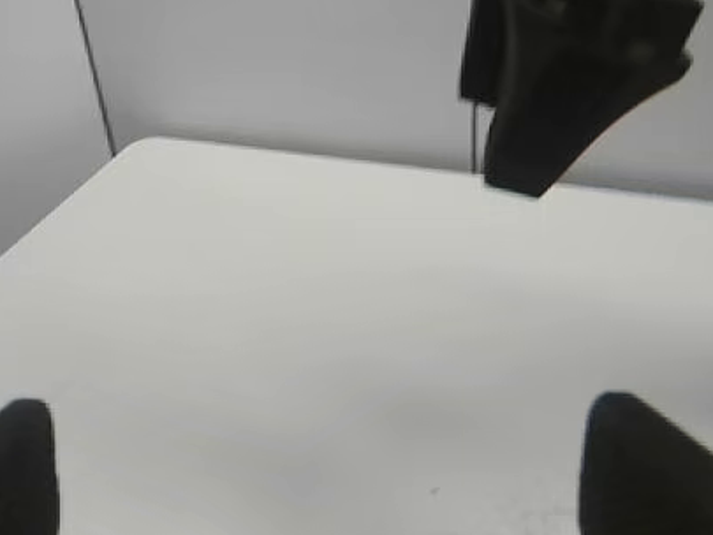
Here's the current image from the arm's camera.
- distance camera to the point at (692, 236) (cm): 68.7
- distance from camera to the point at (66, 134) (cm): 83.8
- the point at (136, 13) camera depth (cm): 80.2
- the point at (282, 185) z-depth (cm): 78.2
